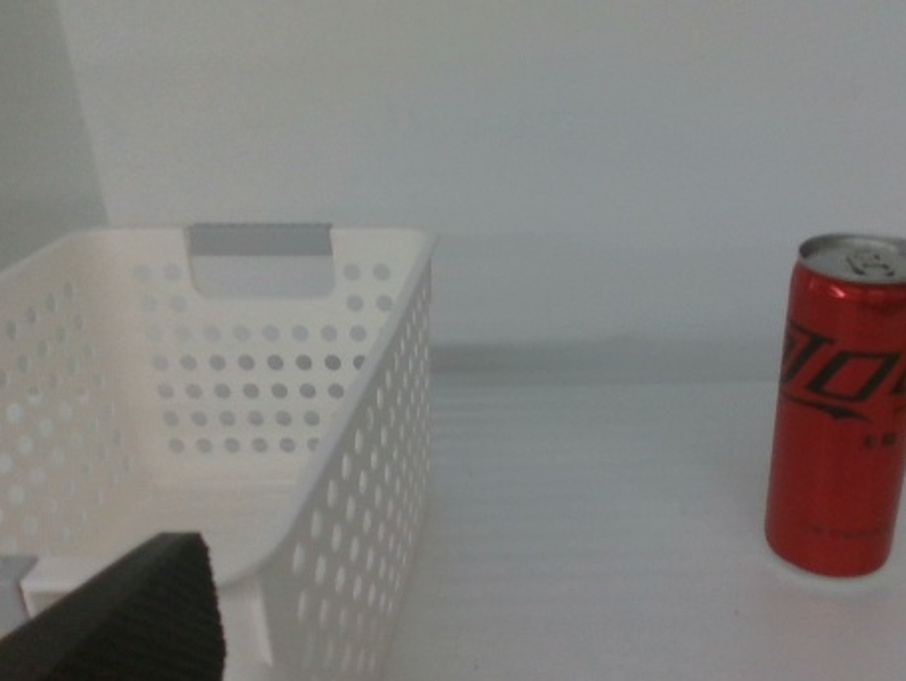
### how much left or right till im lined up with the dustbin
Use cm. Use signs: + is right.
-17.7

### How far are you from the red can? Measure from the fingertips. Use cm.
27.0

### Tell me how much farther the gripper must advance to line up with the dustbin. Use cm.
32.7

